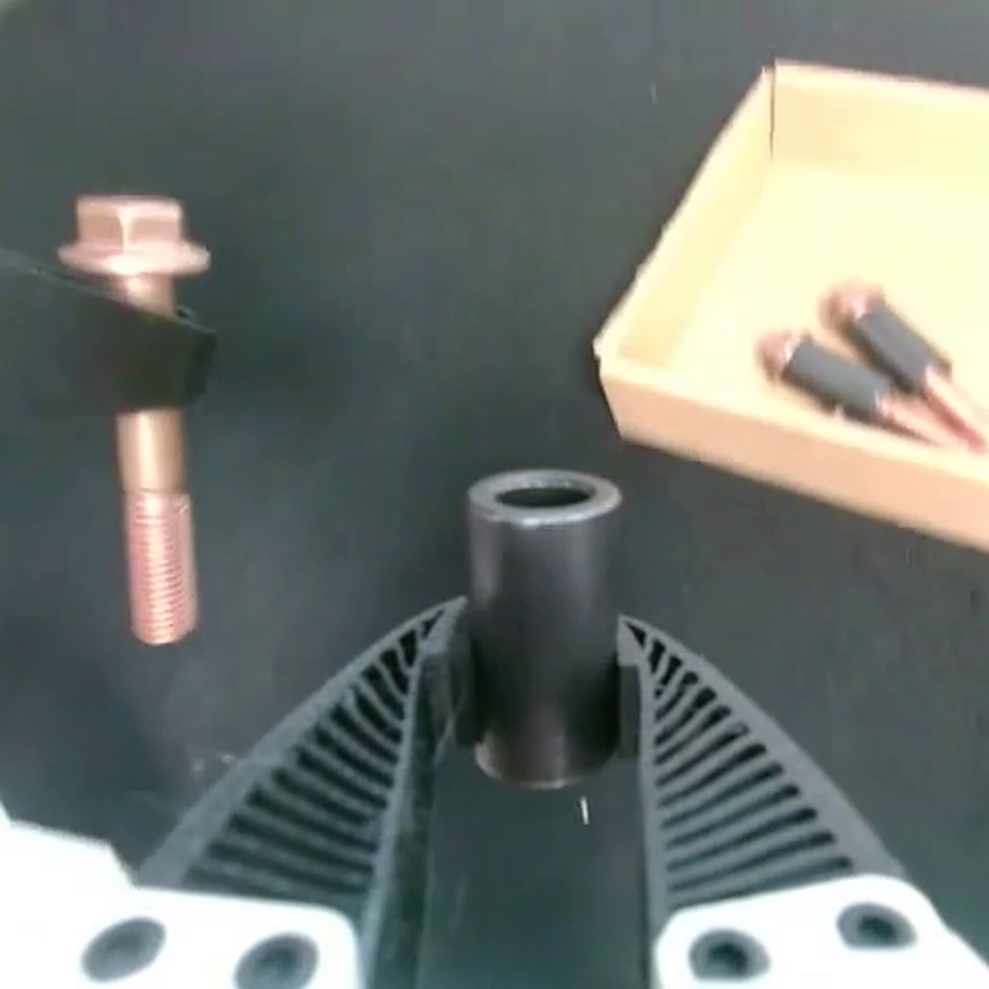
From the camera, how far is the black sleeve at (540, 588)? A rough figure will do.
Estimated at 4 inches.
